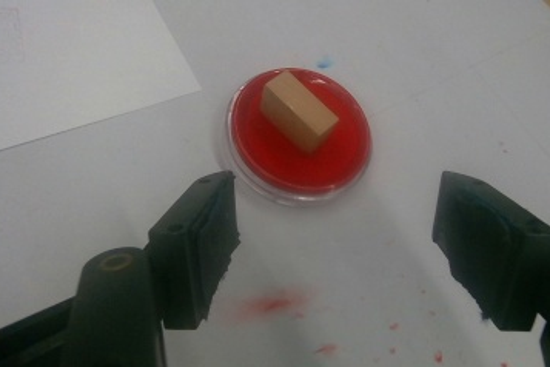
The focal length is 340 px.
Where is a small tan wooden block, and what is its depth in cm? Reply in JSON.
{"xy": [291, 108], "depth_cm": 15.2}
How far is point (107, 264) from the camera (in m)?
0.066
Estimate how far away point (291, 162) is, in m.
0.167
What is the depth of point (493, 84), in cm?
25.9
